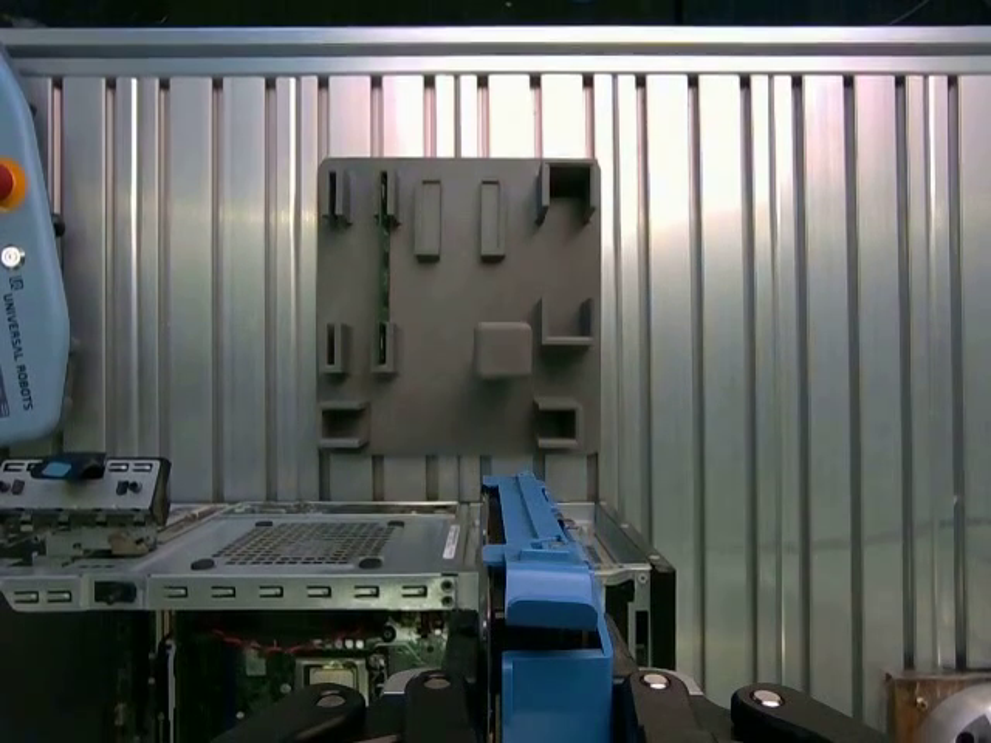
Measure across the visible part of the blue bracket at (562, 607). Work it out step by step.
True size ~ 1.8 cm
Edge pixels: (505, 614), (602, 603)
Apparent size = sqrt((602 - 505)**2 + (614 - 603)**2) = 98 px
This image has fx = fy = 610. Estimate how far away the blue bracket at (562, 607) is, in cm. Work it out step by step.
Distance from the camera = focal length * true size / apparent size = 610 * 1.8 / 98 = 11.2 cm
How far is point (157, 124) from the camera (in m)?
0.453
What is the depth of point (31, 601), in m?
0.277
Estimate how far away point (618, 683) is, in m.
0.114
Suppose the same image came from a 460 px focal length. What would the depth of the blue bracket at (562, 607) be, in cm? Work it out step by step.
Distance from the camera = focal length * true size / apparent size = 460 * 1.8 / 98 = 8.4 cm
